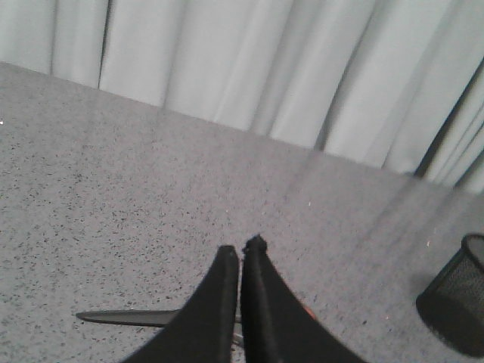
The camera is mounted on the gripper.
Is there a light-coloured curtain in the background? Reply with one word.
Yes

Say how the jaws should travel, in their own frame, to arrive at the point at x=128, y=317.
86 mm to the left, 141 mm down, 137 mm forward.

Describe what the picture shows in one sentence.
A speckled grey surface with a thin dark pointed object lying on it, a dark upright shape in front, a black mesh container at the right edge and a pale curtain behind.

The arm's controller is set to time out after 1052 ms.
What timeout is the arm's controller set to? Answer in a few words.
1052 ms

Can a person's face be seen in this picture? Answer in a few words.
No, no face is visible.

